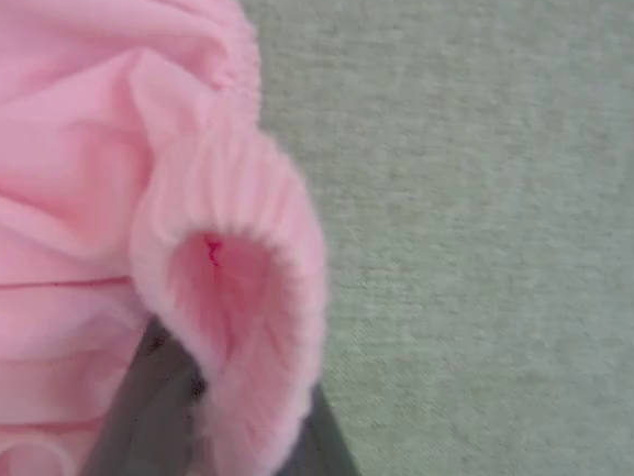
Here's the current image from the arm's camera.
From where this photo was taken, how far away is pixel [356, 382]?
4.7 in.

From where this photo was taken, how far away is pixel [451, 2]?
4.5 in.

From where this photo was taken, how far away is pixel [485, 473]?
5.3 in.

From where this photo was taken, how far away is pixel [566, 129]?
5.0 in.

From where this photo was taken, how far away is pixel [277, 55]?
4.1 in.

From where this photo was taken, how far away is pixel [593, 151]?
5.1 in.

